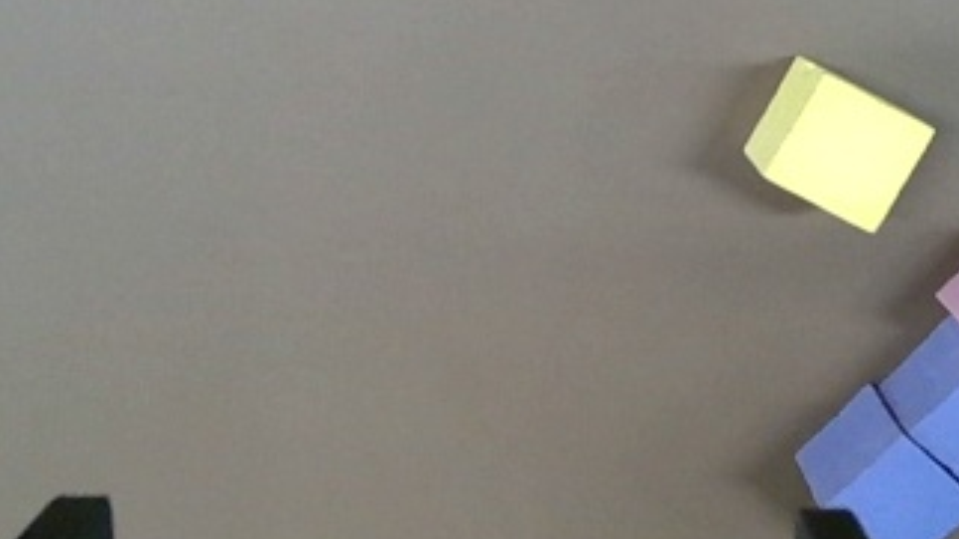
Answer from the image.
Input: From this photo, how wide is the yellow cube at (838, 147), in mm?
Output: 78 millimetres
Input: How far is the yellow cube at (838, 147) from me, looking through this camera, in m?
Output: 0.56 metres
